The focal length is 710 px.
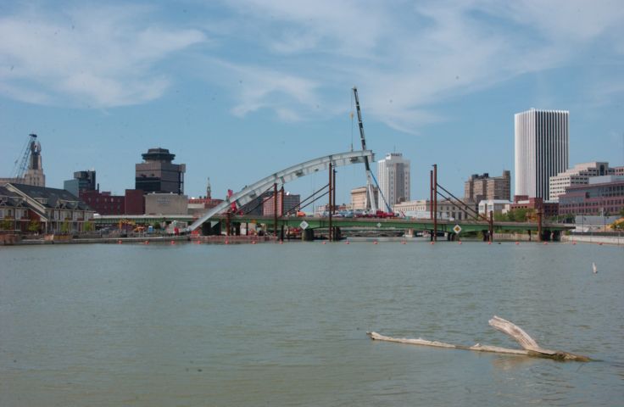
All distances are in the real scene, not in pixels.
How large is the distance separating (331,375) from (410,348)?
378 cm

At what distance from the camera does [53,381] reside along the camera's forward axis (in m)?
19.0

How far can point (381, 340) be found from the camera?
23641mm

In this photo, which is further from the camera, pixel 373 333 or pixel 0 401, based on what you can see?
pixel 373 333

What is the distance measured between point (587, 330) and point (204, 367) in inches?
560

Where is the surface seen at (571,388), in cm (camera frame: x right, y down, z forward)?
(652, 465, 1770)

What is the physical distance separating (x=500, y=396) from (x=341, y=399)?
153 inches

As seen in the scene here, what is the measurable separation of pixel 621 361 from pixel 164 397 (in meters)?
13.0

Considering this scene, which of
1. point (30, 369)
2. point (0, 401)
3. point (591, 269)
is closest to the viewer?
point (0, 401)

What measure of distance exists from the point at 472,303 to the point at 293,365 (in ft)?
51.3

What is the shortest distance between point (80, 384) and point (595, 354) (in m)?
15.0

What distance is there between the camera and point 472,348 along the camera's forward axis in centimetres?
2159

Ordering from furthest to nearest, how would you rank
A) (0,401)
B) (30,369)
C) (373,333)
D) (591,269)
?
1. (591,269)
2. (373,333)
3. (30,369)
4. (0,401)

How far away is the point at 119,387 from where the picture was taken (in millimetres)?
18484

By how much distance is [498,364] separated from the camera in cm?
2002

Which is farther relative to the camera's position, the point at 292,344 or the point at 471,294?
the point at 471,294

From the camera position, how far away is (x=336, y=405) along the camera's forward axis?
16.7 meters

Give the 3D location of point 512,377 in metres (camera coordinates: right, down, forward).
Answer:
(5.30, 4.61, 18.66)

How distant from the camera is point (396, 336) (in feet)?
81.5

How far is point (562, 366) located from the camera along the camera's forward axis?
1973cm

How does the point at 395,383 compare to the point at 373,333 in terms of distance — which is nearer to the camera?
the point at 395,383

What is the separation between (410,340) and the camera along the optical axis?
22.7 m

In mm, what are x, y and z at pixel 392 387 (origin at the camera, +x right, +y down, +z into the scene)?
(2053, 4725, 18078)
